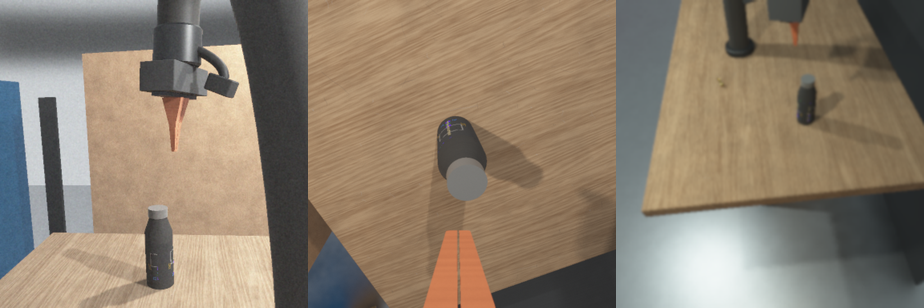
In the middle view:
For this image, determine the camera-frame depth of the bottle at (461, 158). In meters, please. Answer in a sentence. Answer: Measured from the camera, the bottle at (461, 158) is 0.192 m away.
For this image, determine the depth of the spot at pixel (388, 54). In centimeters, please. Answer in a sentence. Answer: The camera sees the spot at pixel (388, 54) at a depth of 26.0 cm.
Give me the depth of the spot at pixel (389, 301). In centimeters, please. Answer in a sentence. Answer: In this image, the depth of the spot at pixel (389, 301) is roughly 39.0 cm.
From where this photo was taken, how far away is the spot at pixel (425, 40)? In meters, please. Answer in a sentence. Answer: From where the picture was taken, the spot at pixel (425, 40) is about 0.259 m away.
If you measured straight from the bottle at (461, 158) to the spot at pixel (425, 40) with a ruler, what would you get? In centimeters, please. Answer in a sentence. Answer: The distance of the bottle at (461, 158) from the spot at pixel (425, 40) is about 14.2 cm.
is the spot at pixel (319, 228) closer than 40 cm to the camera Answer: no
